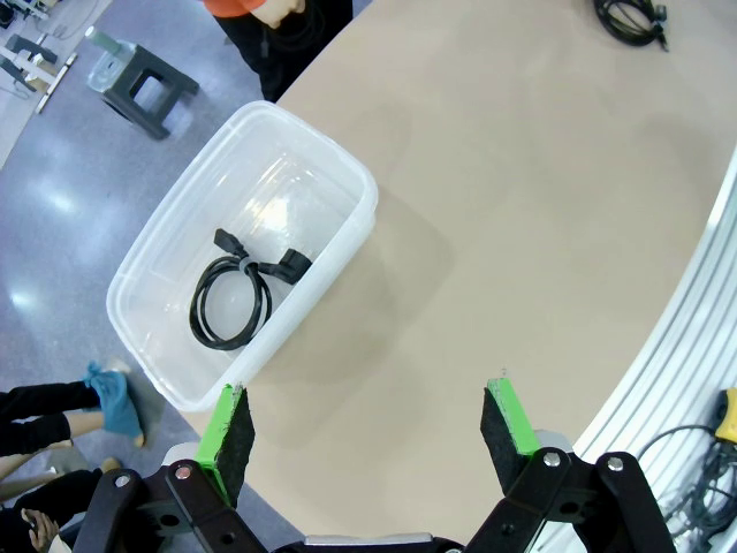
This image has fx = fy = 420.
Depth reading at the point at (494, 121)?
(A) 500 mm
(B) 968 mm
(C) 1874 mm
A

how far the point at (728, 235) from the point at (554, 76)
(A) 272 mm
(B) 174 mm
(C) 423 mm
C

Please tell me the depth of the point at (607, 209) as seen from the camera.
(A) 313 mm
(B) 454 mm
B

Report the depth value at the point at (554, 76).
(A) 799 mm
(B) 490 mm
B

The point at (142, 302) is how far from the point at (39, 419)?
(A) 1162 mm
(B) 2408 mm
A

